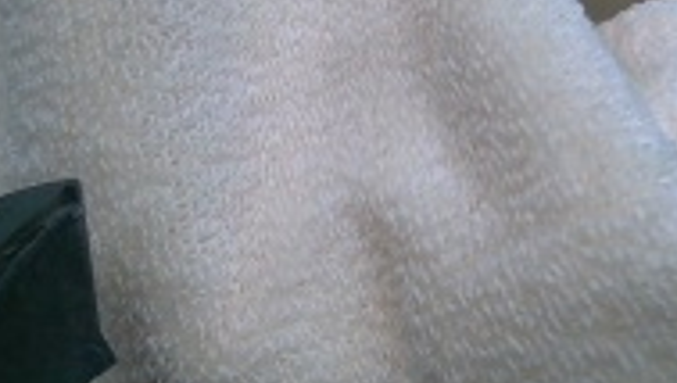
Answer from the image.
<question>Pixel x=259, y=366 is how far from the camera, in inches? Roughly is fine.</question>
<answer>4 in from the camera.</answer>
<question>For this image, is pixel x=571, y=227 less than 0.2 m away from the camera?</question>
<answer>Yes.</answer>
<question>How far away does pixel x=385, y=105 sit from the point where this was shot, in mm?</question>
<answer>I'd say 109 mm.</answer>
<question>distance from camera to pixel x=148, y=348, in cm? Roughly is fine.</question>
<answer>Maybe 9 cm.</answer>
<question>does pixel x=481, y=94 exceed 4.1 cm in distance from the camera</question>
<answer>Yes.</answer>
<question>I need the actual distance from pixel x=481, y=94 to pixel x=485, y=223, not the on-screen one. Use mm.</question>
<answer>Roughly 23 mm in a straight line.</answer>
